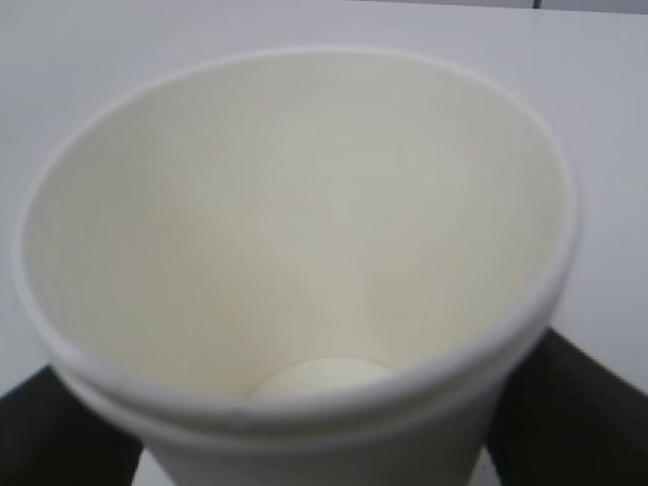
What's the camera's distance to the paper cup located at (294,270)?
Roughly 138 millimetres.

How much farther into the scene does the point at (331,12) lie than the point at (14,366)?
Roughly 171 millimetres.

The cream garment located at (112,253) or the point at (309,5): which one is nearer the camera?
I don't see any cream garment in this image.

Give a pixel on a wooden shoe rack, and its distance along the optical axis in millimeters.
This photo doesn't show any wooden shoe rack.

Are the camera and the point at (121,50) separated by more than 500 millimetres? (Y/N)
N.

